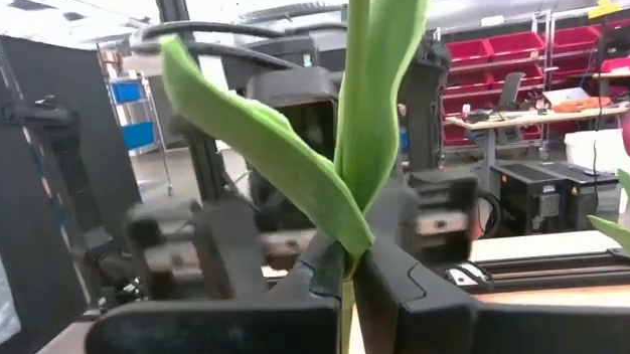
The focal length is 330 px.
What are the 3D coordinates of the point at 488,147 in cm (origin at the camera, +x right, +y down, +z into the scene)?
(155.5, -26.6, 288.8)

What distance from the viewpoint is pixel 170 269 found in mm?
169

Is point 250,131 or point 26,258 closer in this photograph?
point 250,131

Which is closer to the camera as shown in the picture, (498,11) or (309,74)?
(309,74)

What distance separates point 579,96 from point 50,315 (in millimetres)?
4216

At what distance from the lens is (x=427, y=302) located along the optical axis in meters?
0.057

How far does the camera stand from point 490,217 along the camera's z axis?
7.189 feet

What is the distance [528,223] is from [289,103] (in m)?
2.189

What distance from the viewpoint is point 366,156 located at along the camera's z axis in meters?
0.098

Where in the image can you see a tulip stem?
[347,297]

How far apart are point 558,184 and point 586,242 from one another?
4.835ft

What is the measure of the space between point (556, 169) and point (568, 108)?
0.971 m

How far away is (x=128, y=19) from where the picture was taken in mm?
3910

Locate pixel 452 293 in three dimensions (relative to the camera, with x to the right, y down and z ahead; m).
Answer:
(0.026, 0.022, 0.061)

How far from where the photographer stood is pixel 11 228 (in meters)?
1.779

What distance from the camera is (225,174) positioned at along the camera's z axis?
537 mm

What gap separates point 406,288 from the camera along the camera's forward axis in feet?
0.207

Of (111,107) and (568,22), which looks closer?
(111,107)
